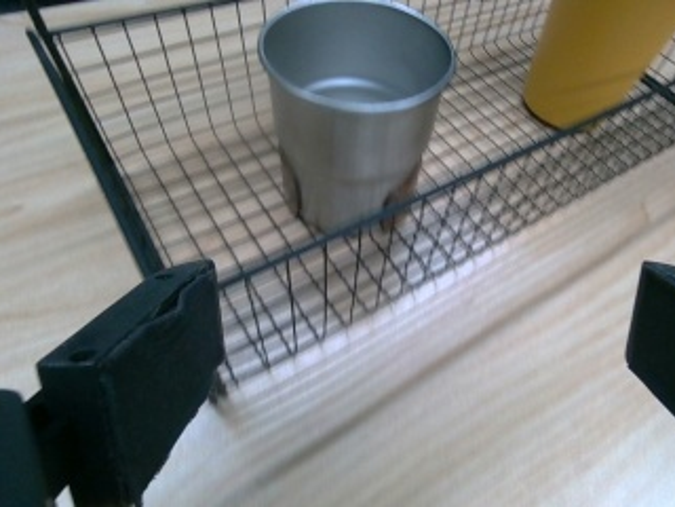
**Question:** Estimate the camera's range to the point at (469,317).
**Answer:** I'd estimate 21.0 centimetres.

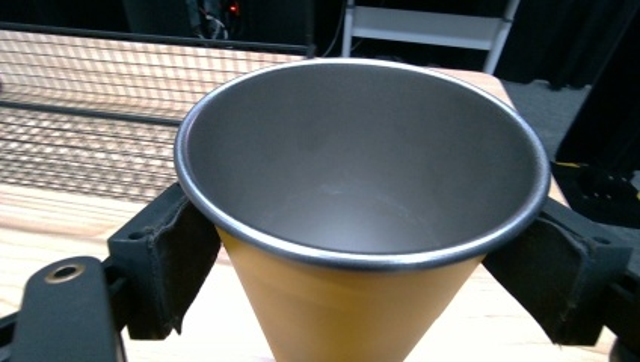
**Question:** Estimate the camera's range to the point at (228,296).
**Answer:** I'd estimate 19.1 centimetres.

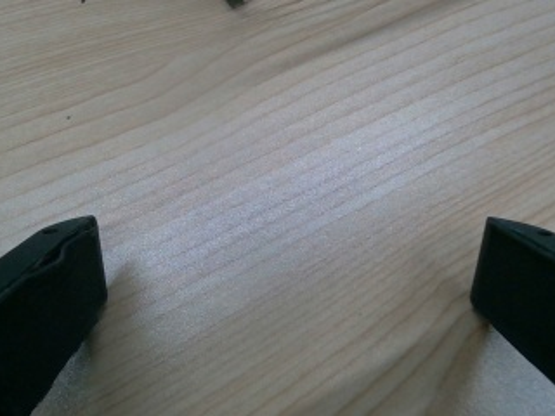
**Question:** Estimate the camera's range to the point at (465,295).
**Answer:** I'd estimate 10.1 centimetres.

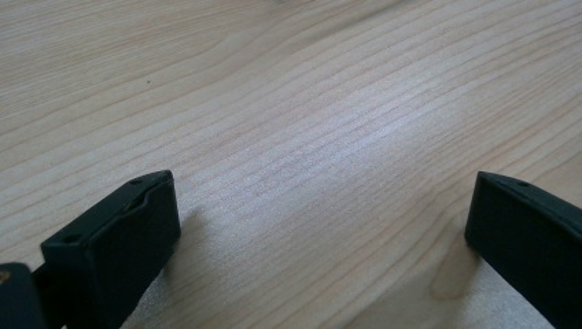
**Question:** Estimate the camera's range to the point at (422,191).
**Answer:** I'd estimate 10.4 centimetres.

